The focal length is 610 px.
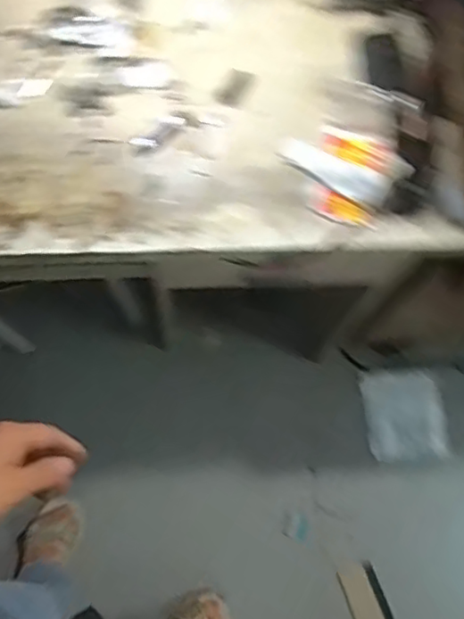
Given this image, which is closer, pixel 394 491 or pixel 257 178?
pixel 257 178

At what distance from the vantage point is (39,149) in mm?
612

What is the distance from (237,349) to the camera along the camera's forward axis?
135.7 centimetres

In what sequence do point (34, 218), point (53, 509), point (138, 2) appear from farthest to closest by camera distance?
point (53, 509) → point (138, 2) → point (34, 218)

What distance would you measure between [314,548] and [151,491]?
1.109 ft

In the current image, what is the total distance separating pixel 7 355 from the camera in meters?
1.28

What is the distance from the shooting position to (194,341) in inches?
53.27

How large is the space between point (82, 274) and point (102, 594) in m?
0.74

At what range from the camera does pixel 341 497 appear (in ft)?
4.16

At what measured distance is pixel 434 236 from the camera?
59.6cm

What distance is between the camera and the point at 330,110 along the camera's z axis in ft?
2.01

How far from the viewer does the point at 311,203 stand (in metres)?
0.61

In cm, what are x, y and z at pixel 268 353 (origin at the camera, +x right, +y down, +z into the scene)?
(7.6, 9.1, 134.5)

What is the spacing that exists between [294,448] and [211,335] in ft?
0.95

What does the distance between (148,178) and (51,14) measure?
0.790 feet

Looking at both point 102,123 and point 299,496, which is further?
point 299,496

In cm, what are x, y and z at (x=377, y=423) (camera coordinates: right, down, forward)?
(29.0, 22.4, 128.5)

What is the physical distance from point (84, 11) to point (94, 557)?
101.1 centimetres

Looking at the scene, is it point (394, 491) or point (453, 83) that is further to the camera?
point (394, 491)

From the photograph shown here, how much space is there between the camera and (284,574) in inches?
48.35

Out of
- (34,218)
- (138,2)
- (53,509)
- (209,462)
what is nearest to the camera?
(34,218)

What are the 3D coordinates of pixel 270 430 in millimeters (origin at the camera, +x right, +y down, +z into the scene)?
(78, 247, 1316)

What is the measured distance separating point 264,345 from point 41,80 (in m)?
0.83
